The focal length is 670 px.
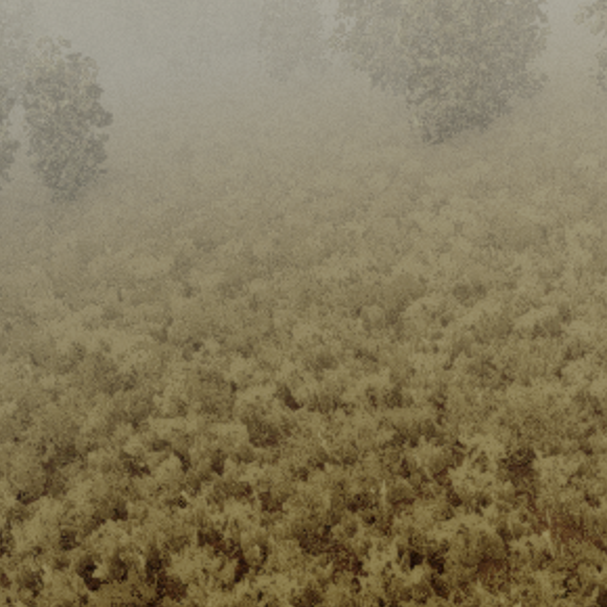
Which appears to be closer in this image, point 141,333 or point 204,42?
point 141,333

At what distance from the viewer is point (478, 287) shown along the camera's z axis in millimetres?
10270

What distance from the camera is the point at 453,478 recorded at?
6.28m

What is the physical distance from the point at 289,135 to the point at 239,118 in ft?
17.4

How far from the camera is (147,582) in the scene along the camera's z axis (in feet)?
21.8

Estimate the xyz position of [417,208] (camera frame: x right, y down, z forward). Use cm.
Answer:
(252, -204, 1423)

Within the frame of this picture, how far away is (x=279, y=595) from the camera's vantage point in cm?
541

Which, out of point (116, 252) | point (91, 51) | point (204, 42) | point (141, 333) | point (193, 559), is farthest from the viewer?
point (91, 51)

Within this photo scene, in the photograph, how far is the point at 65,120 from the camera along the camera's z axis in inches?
785

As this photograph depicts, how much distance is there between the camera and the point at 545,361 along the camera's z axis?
7.46 meters

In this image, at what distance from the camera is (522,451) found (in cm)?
666

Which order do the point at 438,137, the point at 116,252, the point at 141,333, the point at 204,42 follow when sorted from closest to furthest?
the point at 141,333 < the point at 116,252 < the point at 438,137 < the point at 204,42

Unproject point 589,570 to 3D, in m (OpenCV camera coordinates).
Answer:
(2.27, 2.11, 4.97)

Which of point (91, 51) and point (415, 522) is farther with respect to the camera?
point (91, 51)

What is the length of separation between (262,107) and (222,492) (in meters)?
25.2

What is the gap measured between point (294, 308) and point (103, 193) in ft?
39.3

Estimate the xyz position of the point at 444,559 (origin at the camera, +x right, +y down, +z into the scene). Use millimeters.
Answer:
(1305, 2333, 5911)

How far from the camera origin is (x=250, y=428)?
854 centimetres

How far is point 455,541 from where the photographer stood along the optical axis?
552 cm

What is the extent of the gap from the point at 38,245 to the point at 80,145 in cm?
404

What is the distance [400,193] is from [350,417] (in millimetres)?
8447

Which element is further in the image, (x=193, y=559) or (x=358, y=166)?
(x=358, y=166)

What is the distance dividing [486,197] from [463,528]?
9.47 m
